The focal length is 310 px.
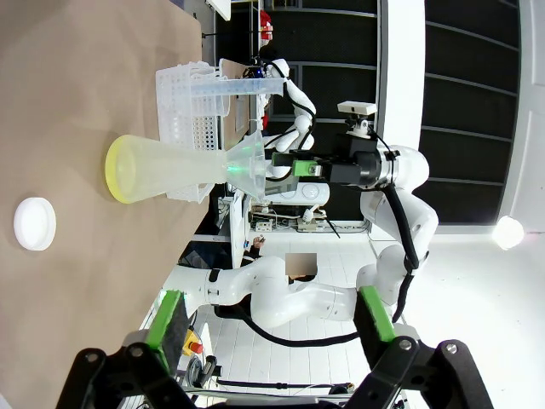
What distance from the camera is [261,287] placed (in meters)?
0.872

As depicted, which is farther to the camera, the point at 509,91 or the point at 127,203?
the point at 509,91

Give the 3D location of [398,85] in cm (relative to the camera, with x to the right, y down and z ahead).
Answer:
(184.2, -179.2, 393.3)

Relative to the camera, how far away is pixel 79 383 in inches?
2.84

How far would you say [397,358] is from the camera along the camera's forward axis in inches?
3.76

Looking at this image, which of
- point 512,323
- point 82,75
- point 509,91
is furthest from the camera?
point 509,91

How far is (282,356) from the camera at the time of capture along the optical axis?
296.0 cm

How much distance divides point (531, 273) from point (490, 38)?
3.932 meters

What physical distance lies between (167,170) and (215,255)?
2193mm

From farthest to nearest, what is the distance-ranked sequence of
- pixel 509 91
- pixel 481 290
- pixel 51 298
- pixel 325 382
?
1. pixel 509 91
2. pixel 481 290
3. pixel 325 382
4. pixel 51 298

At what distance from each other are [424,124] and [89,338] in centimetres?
501.0

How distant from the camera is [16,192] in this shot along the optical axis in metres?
0.219

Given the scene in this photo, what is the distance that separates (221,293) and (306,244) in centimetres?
415.6

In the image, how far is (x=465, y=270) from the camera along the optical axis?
4033 millimetres

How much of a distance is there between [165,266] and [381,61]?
440.6 cm

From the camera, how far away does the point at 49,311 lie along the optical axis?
261 mm

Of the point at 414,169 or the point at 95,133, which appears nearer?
the point at 95,133

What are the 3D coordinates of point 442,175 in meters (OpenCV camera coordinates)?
(2.934, -0.584, 4.703)

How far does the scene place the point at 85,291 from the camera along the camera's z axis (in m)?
0.335

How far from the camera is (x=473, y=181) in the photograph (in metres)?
4.739

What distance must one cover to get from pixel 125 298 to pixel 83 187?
0.668ft

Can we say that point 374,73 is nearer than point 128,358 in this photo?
No

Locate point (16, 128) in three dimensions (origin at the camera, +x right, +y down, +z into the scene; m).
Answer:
(-0.238, -0.077, 0.210)
